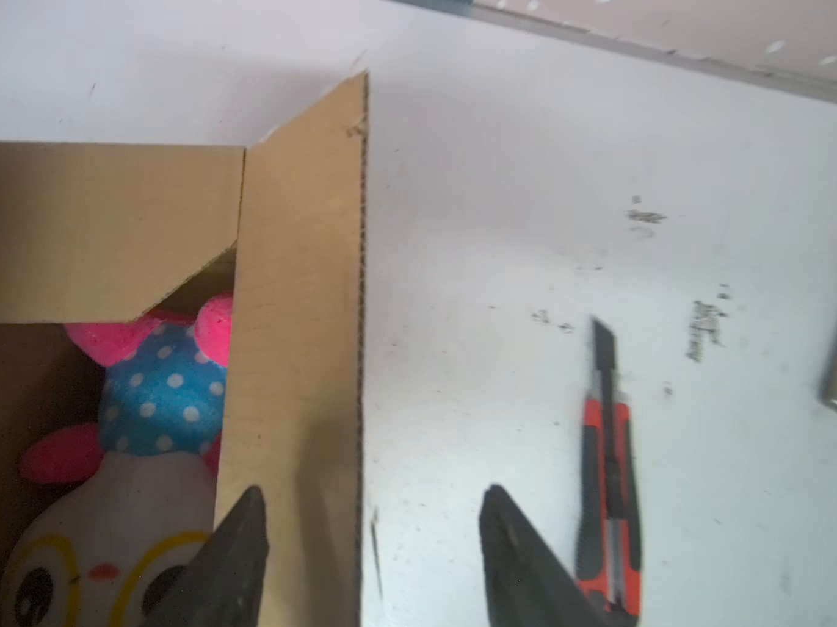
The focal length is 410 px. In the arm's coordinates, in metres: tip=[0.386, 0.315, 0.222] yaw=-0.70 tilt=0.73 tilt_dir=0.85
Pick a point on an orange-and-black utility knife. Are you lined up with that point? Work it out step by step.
Orange-and-black utility knife: pixel (608, 561)
Spot straight below the gripper: (372, 505)
Gap right in the image ≈ 0.157 m
Gap up in the image ≈ -0.077 m
Image right, in the arm's axes = (cos(yaw), sin(yaw)) = (cos(-0.70), sin(-0.70)) = (0.765, -0.644)
Image up, in the arm's axes = (-sin(yaw), cos(yaw)) = (0.644, 0.765)
Move = gap right × image right + gap up × image up = 0.157 × (0.765, -0.644) + (-0.077) × (0.644, 0.765) = (0.071, -0.160) m
New position = tip + move = (0.386, 0.315) + (0.071, -0.160) = (0.457, 0.155) m
Length of the move = √(0.071² + (-0.160)²) = 0.175 m
Lined up (within 0.02 m)? 0.175 ≥ 0.02, so no
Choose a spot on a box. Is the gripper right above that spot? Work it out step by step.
Box: pixel (22, 238)
Spot straight below the gripper: (372, 505)
Gap right in the image ≈ -0.128 m
Gap up in the image ≈ 0.076 m
Image right, in the arm's axes = (cos(yaw), sin(yaw)) = (cos(-0.70), sin(-0.70)) = (0.765, -0.644)
Image up, in the arm's axes = (-sin(yaw), cos(yaw)) = (0.644, 0.765)
Move = gap right × image right + gap up × image up = -0.128 × (0.765, -0.644) + 0.076 × (0.644, 0.765) = (-0.049, 0.141) m
New position = tip + move = (0.386, 0.315) + (-0.049, 0.141) = (0.337, 0.456) m
Length of the move = √((-0.049)² + 0.141²) = 0.149 m
Lined up (within 0.02 m)? 0.149 ≥ 0.02, so no
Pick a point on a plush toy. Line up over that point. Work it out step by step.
Plush toy: pixel (99, 556)
Spot straight below the gripper: (372, 505)
Gap right in the image ≈ -0.119 m
Gap up in the image ≈ -0.042 m
Image right, in the arm's axes = (cos(yaw), sin(yaw)) = (cos(-0.70), sin(-0.70)) = (0.765, -0.644)
Image up, in the arm's axes = (-sin(yaw), cos(yaw)) = (0.644, 0.765)
Move = gap right × image right + gap up × image up = -0.119 × (0.765, -0.644) + (-0.042) × (0.644, 0.765) = (-0.118, 0.045) m
New position = tip + move = (0.386, 0.315) + (-0.118, 0.045) = (0.268, 0.360) m
Length of the move = √((-0.118)² + 0.045²) = 0.126 m
Lined up before the move (within 0.02 m)? 0.126 ≥ 0.02, so no
